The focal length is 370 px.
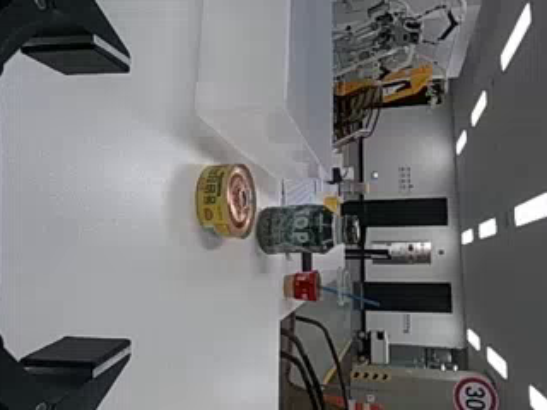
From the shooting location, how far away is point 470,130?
7290 mm

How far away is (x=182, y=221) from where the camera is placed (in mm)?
331

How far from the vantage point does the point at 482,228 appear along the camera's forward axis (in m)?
6.58

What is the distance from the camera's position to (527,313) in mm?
4623

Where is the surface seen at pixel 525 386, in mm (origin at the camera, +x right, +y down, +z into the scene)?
(3396, 2462, 4676)

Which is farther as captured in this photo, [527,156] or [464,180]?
[464,180]

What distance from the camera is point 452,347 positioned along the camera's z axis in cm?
837.5

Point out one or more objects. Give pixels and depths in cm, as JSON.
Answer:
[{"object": "bin", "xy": [243, 64], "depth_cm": 34.6}]

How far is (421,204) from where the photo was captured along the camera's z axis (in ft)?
28.57

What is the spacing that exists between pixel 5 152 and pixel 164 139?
0.13 m

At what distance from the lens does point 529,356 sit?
4.59m

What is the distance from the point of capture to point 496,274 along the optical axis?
5.91 meters

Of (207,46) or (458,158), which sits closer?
(207,46)

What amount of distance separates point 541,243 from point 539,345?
50.26 inches

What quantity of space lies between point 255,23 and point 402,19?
3949 mm

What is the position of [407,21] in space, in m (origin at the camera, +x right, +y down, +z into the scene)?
(1.372, -1.883, 3.654)

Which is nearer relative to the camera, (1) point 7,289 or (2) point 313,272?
(1) point 7,289

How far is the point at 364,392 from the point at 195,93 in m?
7.57
